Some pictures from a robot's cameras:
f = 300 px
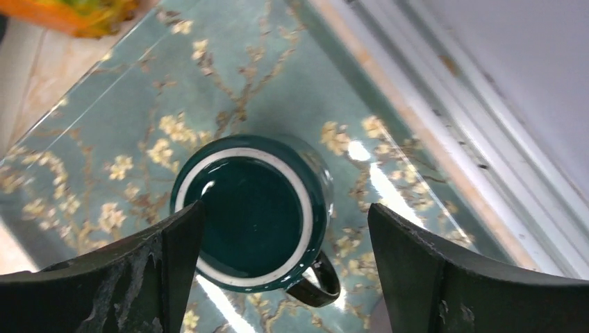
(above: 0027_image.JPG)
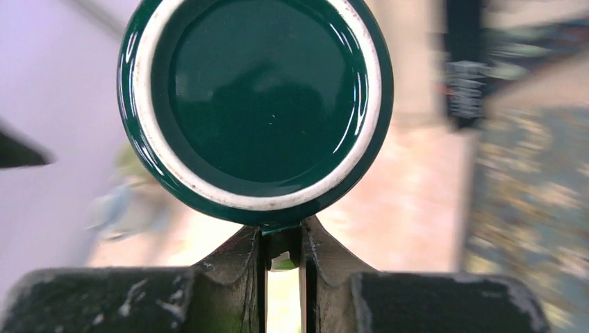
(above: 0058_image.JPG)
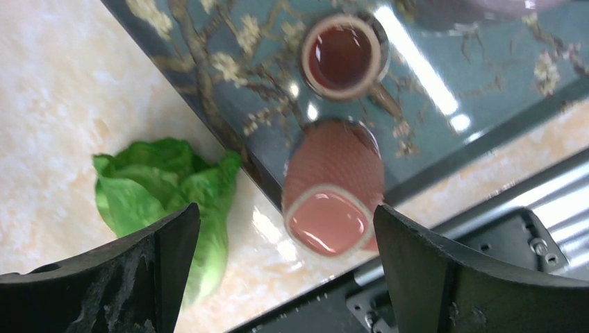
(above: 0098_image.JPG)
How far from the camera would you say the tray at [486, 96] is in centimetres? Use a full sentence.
Looking through the camera, the tray at [486, 96] is about 23.4 cm away.
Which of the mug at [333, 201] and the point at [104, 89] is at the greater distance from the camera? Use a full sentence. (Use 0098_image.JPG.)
Between the mug at [333, 201] and the point at [104, 89], the more distant from the lens is the point at [104, 89].
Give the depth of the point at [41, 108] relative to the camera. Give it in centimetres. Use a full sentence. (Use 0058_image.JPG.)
Looking through the camera, the point at [41, 108] is about 67.8 cm away.
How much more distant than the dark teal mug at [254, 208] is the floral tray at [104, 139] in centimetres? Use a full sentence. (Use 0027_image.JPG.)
The extra depth of the floral tray at [104, 139] over the dark teal mug at [254, 208] is 9.9 cm.
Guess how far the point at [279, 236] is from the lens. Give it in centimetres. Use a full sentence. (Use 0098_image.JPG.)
Along the camera's viewing axis, the point at [279, 236] is 31.8 cm out.
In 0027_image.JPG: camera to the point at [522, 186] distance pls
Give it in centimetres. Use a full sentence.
The distance from the camera to the point at [522, 186] is 23.4 cm.
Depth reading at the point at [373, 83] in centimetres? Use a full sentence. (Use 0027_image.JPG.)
Looking through the camera, the point at [373, 83] is about 20.4 cm away.
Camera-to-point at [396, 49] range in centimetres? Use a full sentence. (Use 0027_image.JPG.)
The depth of the point at [396, 49] is 23.5 cm.
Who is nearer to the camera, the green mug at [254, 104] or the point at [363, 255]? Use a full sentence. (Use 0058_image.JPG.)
The nearer to the camera, of the green mug at [254, 104] and the point at [363, 255], is the green mug at [254, 104].
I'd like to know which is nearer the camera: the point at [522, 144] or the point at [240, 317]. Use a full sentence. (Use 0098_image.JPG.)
For the point at [522, 144] versus the point at [240, 317], closer to the camera is the point at [522, 144].
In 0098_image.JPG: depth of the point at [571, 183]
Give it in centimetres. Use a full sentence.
From where the picture was taken, the point at [571, 183] is about 24.8 cm away.
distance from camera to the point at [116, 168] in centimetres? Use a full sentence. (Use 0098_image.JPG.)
The distance between the lens and the point at [116, 168] is 23.0 cm.
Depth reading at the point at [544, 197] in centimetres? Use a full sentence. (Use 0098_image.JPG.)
The point at [544, 197] is at a depth of 25.5 cm.
